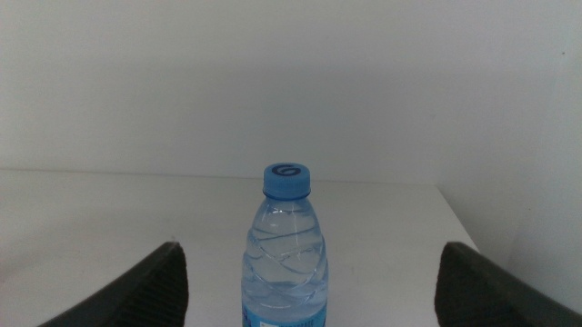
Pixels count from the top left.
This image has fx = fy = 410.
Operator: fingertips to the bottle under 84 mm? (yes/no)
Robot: No
